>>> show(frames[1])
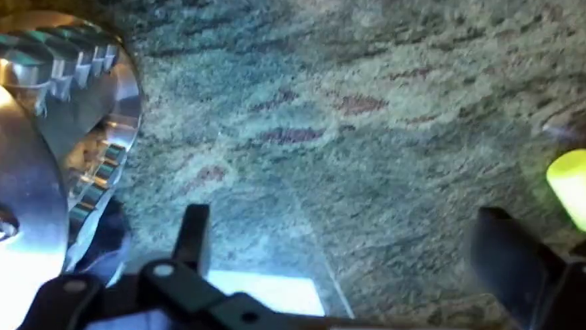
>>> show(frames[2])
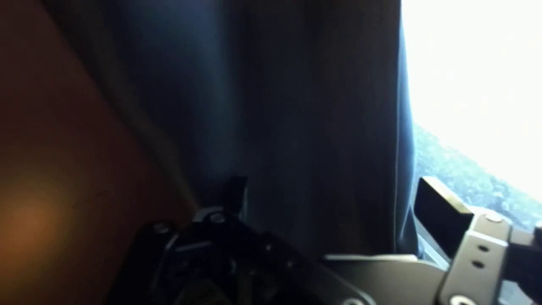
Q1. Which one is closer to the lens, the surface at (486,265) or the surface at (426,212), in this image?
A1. The surface at (486,265).

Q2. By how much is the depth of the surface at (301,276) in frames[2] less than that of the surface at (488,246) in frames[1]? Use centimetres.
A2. 7.9 centimeters.

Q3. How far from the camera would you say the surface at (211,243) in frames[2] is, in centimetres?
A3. About 11.0 centimeters.

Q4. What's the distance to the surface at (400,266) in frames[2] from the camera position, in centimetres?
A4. About 9.2 centimeters.

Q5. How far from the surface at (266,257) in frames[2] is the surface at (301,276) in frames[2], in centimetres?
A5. About 1.2 centimeters.

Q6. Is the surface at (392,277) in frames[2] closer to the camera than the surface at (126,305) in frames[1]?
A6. Yes.

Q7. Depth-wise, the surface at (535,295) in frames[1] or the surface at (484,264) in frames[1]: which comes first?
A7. The surface at (535,295) in frames[1].

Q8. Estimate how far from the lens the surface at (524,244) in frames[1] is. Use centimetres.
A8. About 13.8 centimeters.

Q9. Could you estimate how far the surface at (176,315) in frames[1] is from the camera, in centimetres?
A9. About 10.0 centimeters.

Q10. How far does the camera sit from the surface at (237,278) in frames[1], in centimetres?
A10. About 73.1 centimeters.

